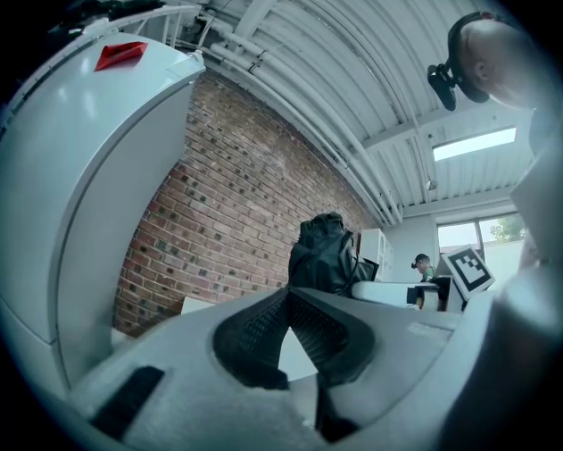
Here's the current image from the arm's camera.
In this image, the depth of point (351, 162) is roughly 57 in.
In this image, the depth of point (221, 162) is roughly 34 in.
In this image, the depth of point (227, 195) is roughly 34 in.
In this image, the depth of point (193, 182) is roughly 29 in.
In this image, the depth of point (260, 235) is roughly 38 in.
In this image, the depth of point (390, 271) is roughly 71 in.
